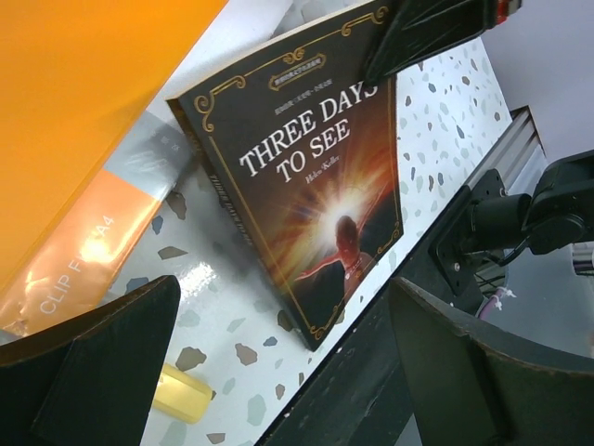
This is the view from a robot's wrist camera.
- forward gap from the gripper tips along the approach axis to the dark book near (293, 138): 101 millimetres
